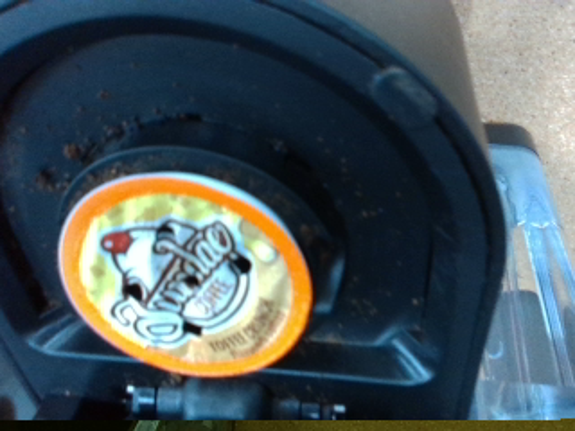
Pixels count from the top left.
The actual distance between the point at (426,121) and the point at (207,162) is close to 3.8 centimetres.
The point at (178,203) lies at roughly 9.6 centimetres from the camera.
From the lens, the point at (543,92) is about 35.8 centimetres away.
